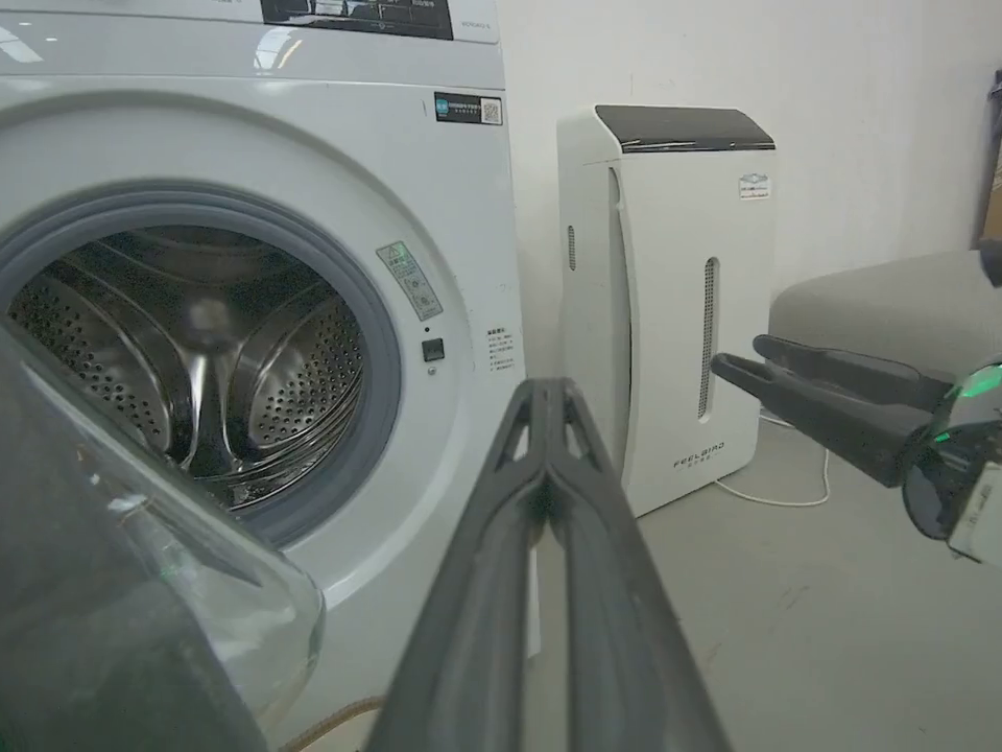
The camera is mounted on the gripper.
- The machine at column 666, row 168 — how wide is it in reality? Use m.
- 0.402 m.
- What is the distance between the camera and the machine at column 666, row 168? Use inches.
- 31.2 in.
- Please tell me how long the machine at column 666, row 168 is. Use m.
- 0.738 m.
